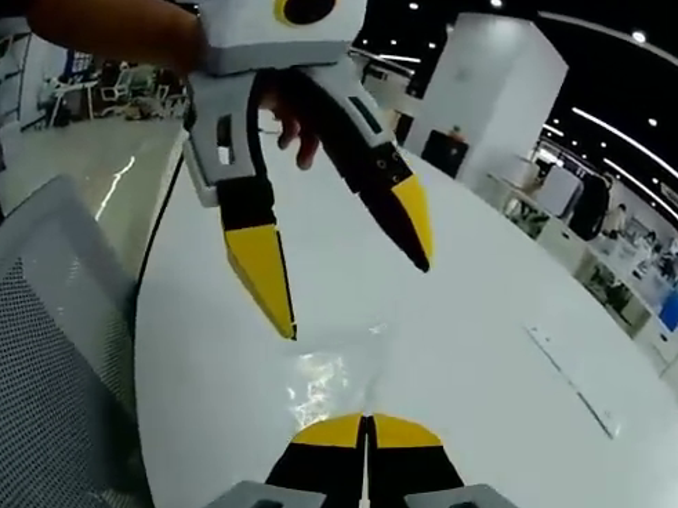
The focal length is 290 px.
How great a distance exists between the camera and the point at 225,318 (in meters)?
0.299

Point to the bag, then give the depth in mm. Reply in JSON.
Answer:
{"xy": [333, 383], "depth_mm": 273}

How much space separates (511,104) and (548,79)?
680 millimetres

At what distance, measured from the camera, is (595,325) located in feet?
1.895

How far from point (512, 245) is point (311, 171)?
66.3 cm

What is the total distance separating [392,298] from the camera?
41.5 cm

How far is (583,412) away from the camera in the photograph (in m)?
0.303

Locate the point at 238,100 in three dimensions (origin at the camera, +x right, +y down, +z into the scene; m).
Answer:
(-0.050, -0.075, 0.122)

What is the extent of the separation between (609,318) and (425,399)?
2.987ft

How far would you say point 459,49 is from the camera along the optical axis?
2186mm

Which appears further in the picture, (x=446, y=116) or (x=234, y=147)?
(x=446, y=116)

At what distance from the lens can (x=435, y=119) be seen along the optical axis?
2534 millimetres

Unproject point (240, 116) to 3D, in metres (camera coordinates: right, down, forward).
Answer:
(-0.047, -0.066, 0.124)

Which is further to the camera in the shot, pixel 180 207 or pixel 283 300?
pixel 180 207

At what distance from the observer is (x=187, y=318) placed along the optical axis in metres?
0.281

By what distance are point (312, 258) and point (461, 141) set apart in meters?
2.368

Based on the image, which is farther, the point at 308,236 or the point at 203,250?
the point at 308,236

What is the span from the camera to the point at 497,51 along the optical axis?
1876 millimetres
